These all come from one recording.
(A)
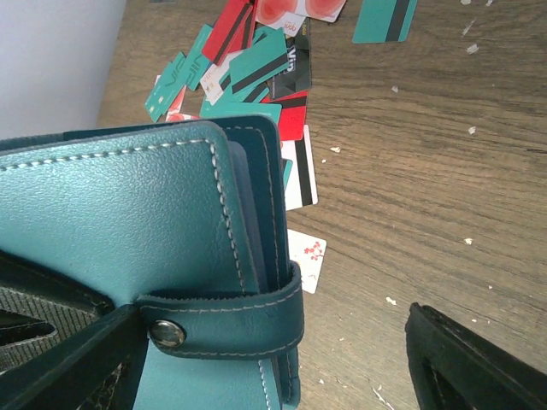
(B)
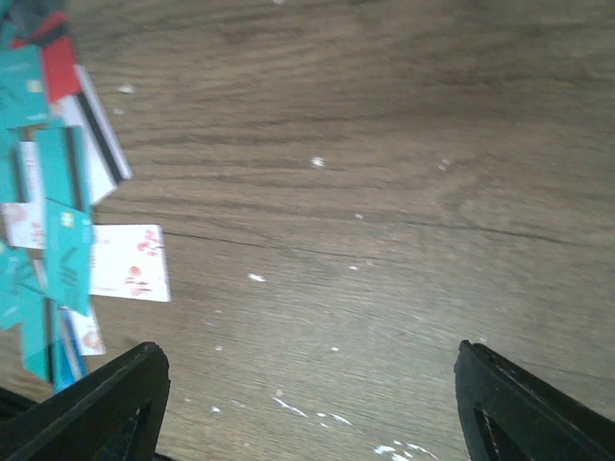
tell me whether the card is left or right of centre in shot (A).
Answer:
right
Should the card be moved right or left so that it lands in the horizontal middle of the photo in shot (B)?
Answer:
right
